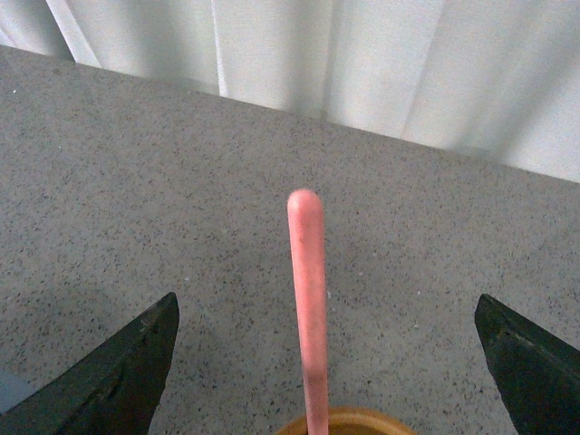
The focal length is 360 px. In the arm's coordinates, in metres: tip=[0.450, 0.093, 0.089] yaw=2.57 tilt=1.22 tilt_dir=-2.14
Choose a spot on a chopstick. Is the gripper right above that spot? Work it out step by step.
Chopstick: at (306, 299)
Going straight down, the gripper lands at: (318, 303)
Gap right in the image ≈ -0.003 m
Gap up in the image ≈ -0.004 m
Image right, in the arm's axes = (cos(yaw), sin(yaw)) = (cos(2.57), sin(2.57)) = (-0.841, 0.541)
Image up, in the arm's axes = (-sin(yaw), cos(yaw)) = (-0.541, -0.841)
Move = gap right · image right + gap up · image up = -0.003 · (-0.841, 0.541) + (-0.004) · (-0.541, -0.841) = (0.005, 0.002) m
Goal = tip + move = (0.450, 0.093) + (0.005, 0.002) = (0.455, 0.095) m
Distance to move = √(0.005² + 0.002²) = 0.005 m
Lined up (within 0.02 m)? 0.005 < 0.02, so yes
